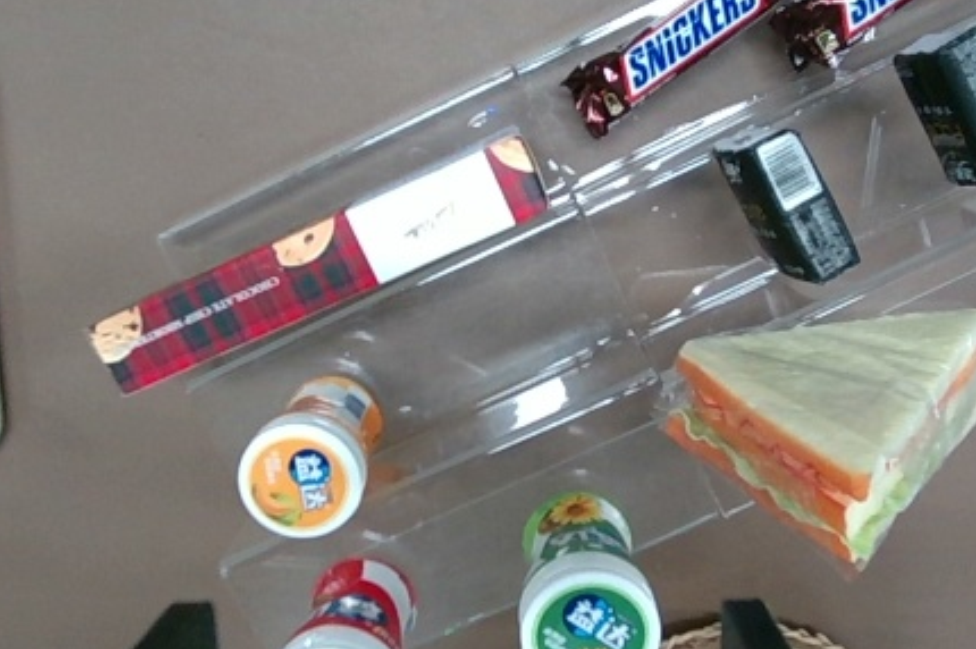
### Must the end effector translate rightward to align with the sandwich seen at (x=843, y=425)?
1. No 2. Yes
2.

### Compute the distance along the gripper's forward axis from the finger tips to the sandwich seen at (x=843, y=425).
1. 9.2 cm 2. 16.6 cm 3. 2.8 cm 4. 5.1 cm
2.

